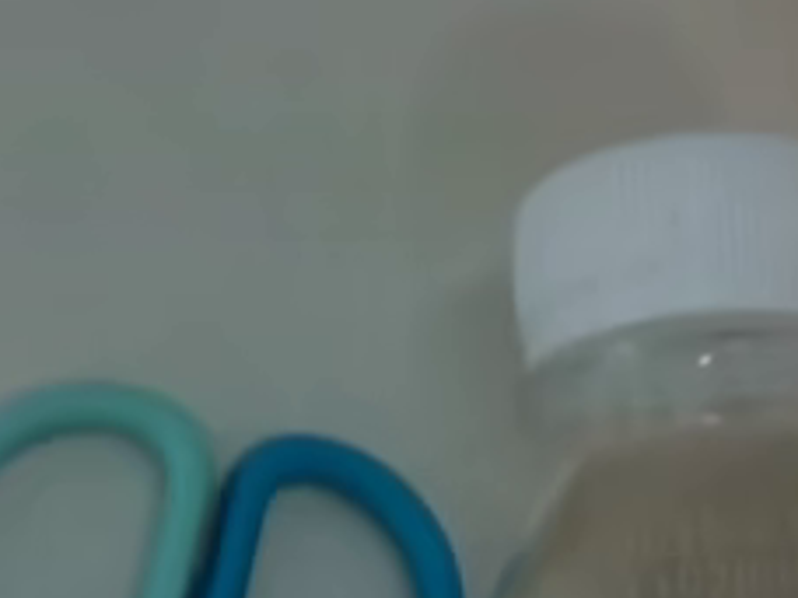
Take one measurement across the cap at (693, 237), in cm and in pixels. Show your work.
Physical span ~ 1.5 cm
Edge pixels: (681, 139), (703, 312)
Span in pixels = sqrt((703 - 681)**2 + (312 - 139)**2) = 174 px
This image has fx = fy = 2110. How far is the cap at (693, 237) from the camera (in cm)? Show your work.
Distance from the camera = focal length * physical span / span in pixels = 2110 * 1.5 / 174 = 18.2 cm
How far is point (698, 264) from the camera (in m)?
0.182
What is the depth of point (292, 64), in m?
0.215
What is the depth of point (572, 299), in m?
0.188
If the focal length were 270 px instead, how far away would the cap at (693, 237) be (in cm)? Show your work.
Distance from the camera = focal length * physical span / span in pixels = 270 * 1.5 / 174 = 2.3 cm
